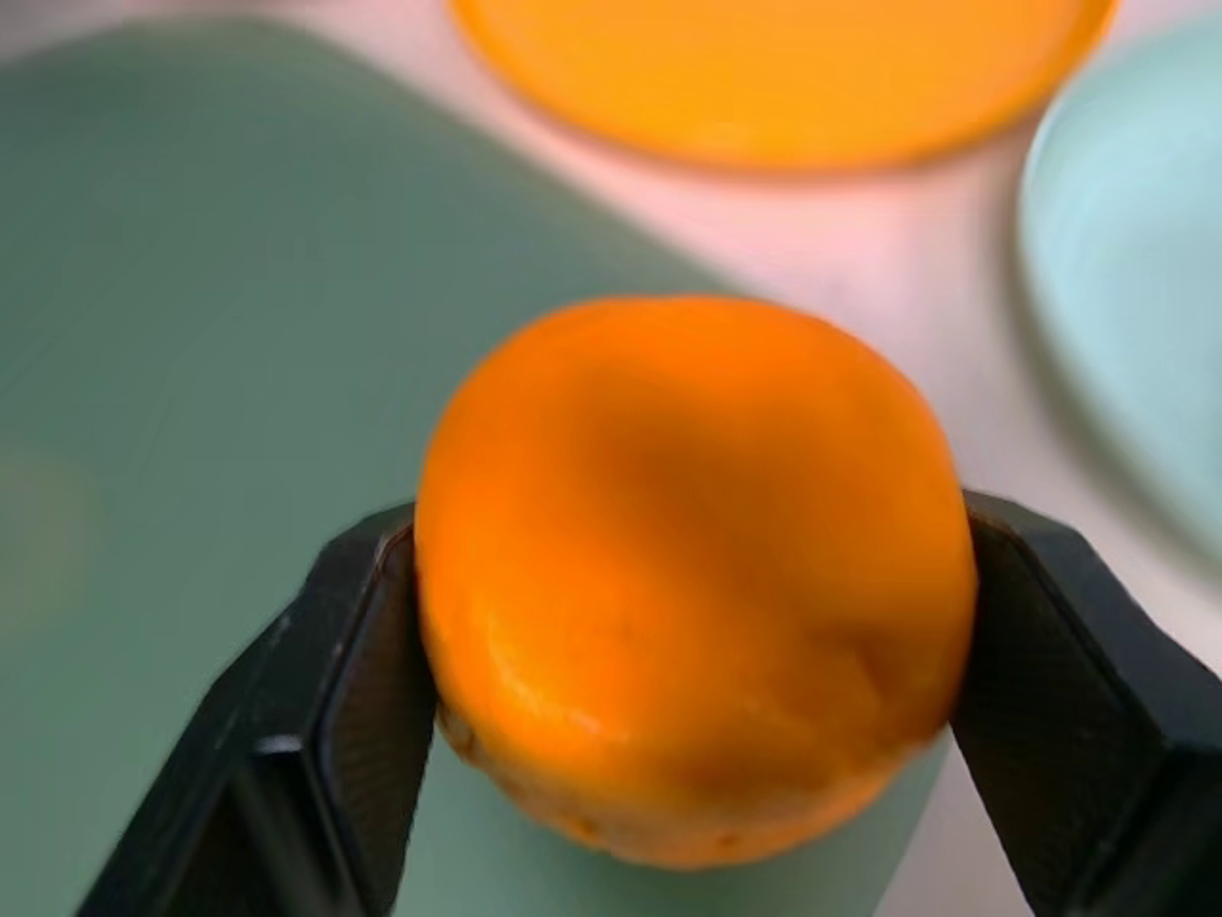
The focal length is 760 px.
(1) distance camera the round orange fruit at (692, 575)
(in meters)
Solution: 0.067 meters from the camera.
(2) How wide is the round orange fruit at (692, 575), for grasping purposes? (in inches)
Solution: Somewhere near 2.1 inches.
